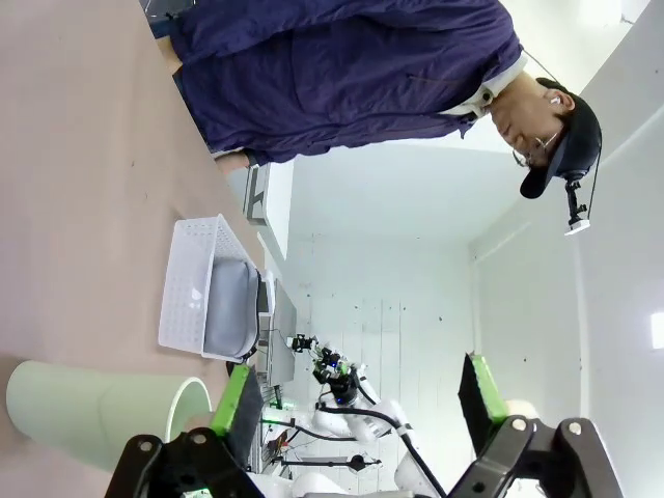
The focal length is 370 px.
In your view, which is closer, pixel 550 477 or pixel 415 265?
pixel 550 477

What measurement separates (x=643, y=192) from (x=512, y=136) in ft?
5.508

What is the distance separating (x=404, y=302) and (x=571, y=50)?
278.0 centimetres

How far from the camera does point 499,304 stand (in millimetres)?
3314

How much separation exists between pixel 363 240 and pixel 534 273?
1.836 m

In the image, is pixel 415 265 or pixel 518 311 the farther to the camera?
pixel 415 265

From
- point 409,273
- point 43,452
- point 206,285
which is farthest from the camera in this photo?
point 409,273

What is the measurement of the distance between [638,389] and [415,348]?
2.295 m

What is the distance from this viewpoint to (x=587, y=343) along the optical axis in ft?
6.639

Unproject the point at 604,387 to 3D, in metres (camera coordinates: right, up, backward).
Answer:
(1.604, -0.724, -1.796)

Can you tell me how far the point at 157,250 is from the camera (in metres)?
0.497

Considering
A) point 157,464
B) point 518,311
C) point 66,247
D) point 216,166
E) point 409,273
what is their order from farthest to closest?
point 409,273, point 518,311, point 216,166, point 66,247, point 157,464

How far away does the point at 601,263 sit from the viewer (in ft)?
6.535

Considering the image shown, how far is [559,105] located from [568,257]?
2.156 meters

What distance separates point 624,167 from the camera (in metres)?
1.773

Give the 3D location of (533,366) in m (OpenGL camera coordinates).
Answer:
(1.525, -0.775, -2.608)

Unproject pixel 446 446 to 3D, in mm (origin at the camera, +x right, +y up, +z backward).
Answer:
(1041, -1737, -3266)

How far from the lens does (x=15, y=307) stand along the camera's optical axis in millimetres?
221

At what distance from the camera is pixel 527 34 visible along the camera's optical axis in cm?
177.3

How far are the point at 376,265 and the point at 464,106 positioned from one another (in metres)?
3.258

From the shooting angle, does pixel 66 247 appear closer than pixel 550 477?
No

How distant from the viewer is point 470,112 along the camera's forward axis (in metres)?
0.691

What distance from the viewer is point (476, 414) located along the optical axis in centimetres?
11.1
